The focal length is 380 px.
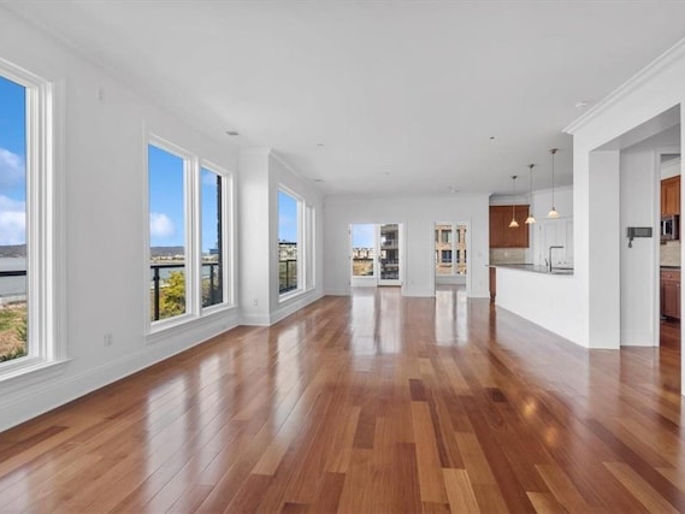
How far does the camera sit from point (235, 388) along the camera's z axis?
10.8ft

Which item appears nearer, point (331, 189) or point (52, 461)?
point (52, 461)

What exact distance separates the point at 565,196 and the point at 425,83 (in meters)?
7.71

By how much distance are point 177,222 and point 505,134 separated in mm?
4520

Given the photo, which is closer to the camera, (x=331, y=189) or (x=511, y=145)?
(x=511, y=145)

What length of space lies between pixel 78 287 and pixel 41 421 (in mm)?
1015

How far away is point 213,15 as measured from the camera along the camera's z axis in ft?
8.73

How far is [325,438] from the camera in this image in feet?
7.75

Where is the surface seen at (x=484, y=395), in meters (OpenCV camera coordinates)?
(1.16, 1.13, 3.06)

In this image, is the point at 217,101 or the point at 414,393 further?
the point at 217,101

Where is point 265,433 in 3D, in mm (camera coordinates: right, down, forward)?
(-487, 1126, 2438)

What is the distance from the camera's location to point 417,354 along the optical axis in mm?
4342

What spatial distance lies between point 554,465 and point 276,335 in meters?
4.04

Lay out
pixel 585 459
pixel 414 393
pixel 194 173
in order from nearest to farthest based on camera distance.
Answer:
pixel 585 459
pixel 414 393
pixel 194 173

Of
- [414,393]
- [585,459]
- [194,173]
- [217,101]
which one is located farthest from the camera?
[194,173]

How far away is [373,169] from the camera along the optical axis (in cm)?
741

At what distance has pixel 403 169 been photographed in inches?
291

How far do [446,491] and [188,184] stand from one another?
4.52m

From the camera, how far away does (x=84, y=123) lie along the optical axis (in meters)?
3.25

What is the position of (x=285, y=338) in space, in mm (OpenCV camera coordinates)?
(-770, 1122, 5245)

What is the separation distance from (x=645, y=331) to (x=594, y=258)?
1159 millimetres

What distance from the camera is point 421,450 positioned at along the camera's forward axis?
2198 millimetres

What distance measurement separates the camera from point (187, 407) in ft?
9.48
